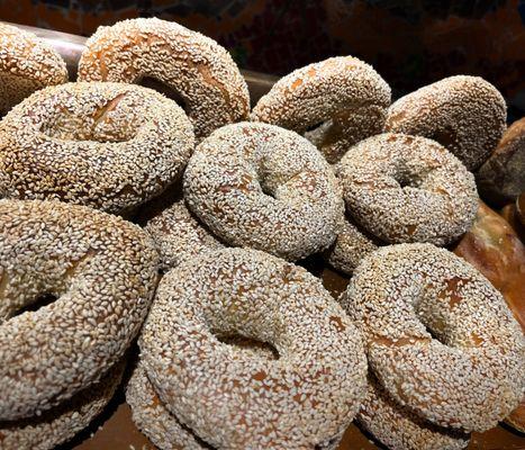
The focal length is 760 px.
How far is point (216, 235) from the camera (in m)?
0.47
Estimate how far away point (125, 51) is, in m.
0.48
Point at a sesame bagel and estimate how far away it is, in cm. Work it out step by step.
Location: (171, 68)
Endpoints: (92, 36), (247, 99)
Apparent span = √((247 − 92)² + (99 − 36)²) = 167 px
Actual span ≈ 10.8 cm
Distance from the camera = focal length × actual span ÷ apparent span = 760 × 10.8 ÷ 167 = 49.1 cm
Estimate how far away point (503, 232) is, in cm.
53.8
